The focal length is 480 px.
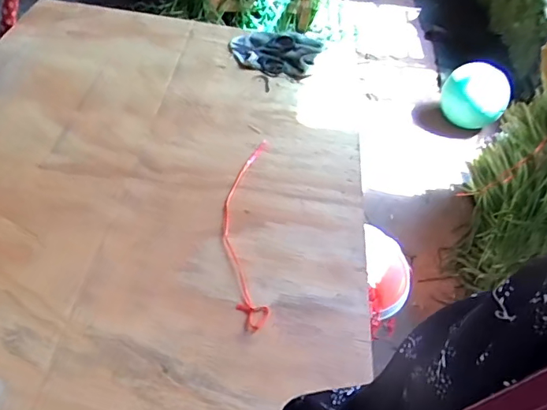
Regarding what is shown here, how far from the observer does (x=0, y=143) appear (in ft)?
2.125

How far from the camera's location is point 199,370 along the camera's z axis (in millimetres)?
464

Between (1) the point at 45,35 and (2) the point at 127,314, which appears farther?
(1) the point at 45,35

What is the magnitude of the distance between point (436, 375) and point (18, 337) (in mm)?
395

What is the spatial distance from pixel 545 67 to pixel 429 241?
533 mm

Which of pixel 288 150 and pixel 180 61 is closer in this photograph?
pixel 288 150

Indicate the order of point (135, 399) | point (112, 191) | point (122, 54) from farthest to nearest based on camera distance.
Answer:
point (122, 54)
point (112, 191)
point (135, 399)

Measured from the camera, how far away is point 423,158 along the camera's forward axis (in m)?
1.843

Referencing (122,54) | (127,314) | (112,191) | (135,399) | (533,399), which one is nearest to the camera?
(533,399)

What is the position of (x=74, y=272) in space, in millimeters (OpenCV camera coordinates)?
(-216, 73, 522)

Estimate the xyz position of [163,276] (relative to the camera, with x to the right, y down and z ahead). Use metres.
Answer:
(-0.122, 0.079, 0.534)

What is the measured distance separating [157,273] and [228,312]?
9.3cm

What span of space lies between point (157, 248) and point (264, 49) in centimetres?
47.6

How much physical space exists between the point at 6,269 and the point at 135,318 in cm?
15.4

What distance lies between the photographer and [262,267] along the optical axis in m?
0.557

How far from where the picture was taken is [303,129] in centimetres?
75.0

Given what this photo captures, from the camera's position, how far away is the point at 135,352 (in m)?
0.470

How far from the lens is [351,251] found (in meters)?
0.594

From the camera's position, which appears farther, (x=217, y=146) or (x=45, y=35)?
(x=45, y=35)

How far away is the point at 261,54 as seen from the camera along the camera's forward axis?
2.867 feet

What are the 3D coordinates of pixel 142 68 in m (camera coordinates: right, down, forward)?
(-0.221, -0.229, 0.810)

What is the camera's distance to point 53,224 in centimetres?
57.0

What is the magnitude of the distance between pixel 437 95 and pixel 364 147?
1.697 feet
